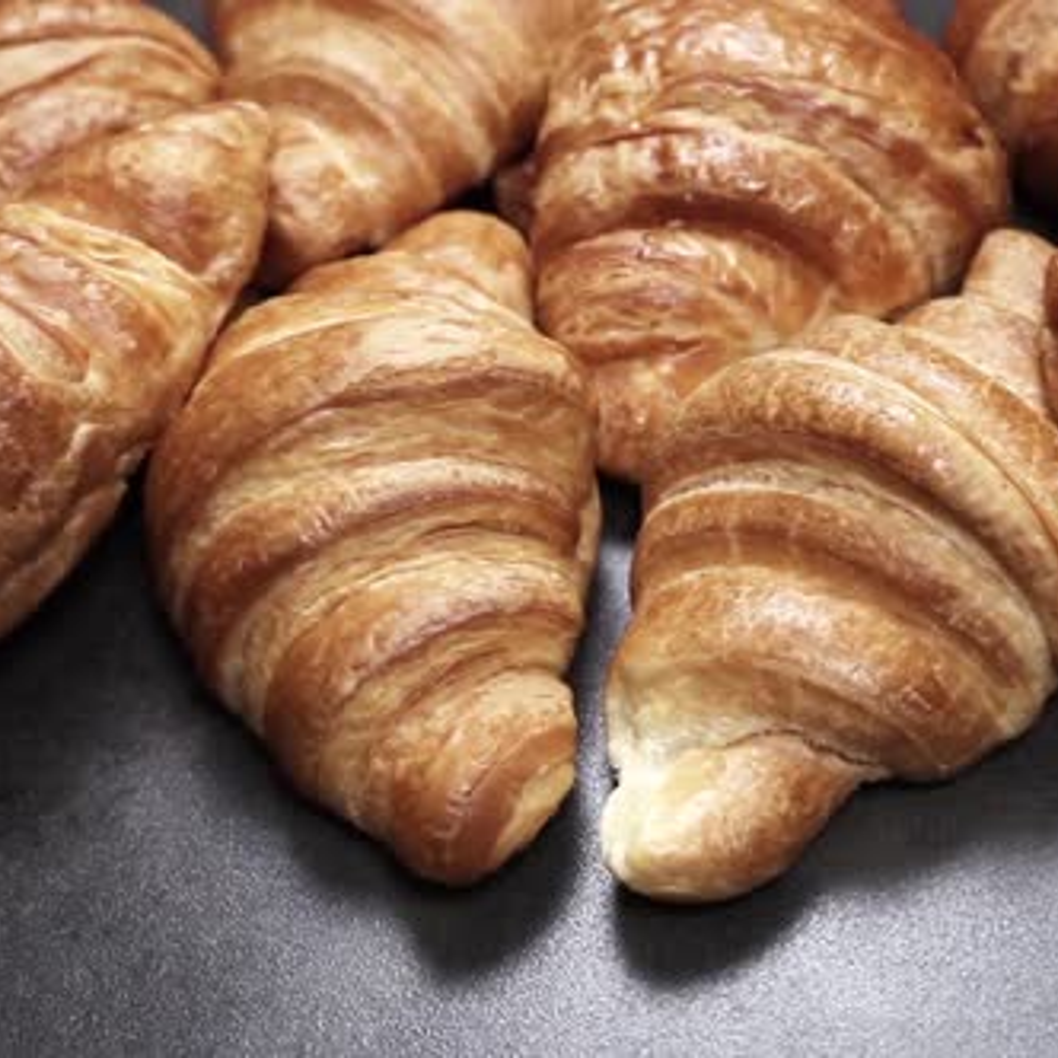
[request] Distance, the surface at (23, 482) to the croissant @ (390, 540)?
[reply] 6.9 centimeters
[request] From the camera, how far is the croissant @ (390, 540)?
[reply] 47.6 centimeters
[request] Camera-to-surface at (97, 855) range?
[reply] 48.0 centimeters
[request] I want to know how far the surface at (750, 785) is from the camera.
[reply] 46.5 centimeters
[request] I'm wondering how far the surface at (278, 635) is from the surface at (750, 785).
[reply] 9.2 centimeters
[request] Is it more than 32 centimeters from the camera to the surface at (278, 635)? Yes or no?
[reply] yes
